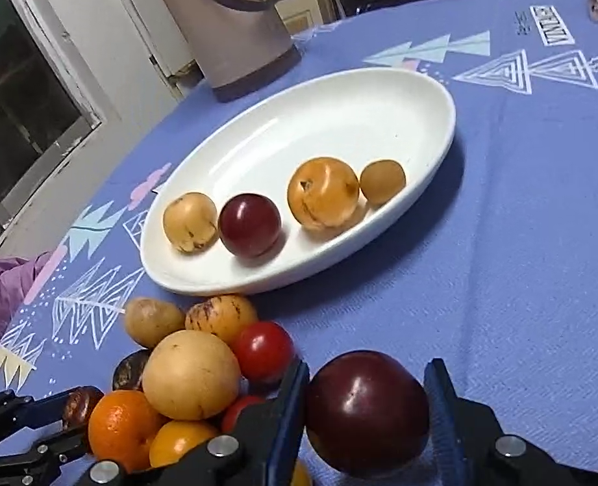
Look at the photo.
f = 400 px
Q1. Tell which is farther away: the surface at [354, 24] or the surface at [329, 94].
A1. Of the pair the surface at [354, 24] and the surface at [329, 94], the one farther out is the surface at [354, 24].

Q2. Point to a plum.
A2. [366, 414]

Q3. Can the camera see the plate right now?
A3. Yes

